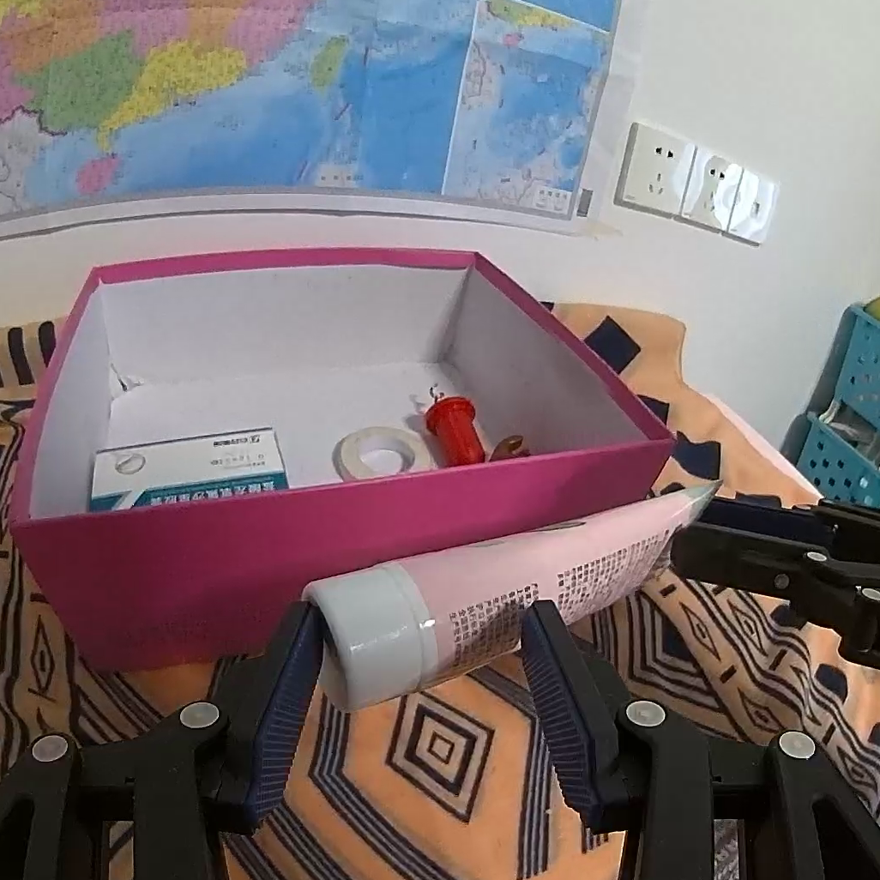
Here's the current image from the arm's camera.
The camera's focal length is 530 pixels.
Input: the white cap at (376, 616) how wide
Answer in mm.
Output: 22 mm
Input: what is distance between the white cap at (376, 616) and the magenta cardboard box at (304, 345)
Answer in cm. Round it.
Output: 33 cm
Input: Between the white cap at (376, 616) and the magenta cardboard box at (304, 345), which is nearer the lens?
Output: The white cap
